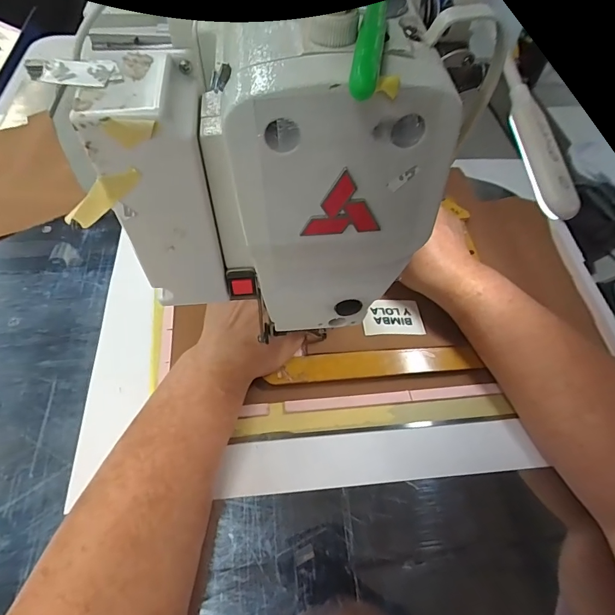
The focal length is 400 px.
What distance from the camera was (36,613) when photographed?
0.660 feet

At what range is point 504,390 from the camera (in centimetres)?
34.5

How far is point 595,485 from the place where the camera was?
29.0 centimetres

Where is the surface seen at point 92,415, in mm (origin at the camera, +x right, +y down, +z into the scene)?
(-177, 89, 331)

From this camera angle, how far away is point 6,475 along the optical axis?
0.304 metres

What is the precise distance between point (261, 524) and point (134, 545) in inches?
3.79

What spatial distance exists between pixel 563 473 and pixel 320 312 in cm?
23.0

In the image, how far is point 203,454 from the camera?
0.274 meters

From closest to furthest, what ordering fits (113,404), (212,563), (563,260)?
(212,563) → (113,404) → (563,260)

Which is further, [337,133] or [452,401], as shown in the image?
[452,401]

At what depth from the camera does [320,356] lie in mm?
362

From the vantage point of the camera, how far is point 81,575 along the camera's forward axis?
0.700 ft

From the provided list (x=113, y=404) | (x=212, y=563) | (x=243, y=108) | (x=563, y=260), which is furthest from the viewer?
(x=563, y=260)

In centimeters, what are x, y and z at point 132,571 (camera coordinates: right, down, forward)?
(-9.7, 14.6, 22.2)

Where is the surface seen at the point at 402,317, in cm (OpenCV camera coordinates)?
(9.3, 0.9, 39.2)

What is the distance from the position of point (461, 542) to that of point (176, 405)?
0.363 m

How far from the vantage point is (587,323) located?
416 millimetres

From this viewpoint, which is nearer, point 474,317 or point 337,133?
point 337,133

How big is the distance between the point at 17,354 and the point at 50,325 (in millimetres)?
35

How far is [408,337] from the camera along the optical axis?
1.261 ft

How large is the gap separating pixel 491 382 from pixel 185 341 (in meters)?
0.278

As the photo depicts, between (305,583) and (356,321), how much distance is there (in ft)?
0.604

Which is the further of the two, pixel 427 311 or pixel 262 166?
pixel 427 311
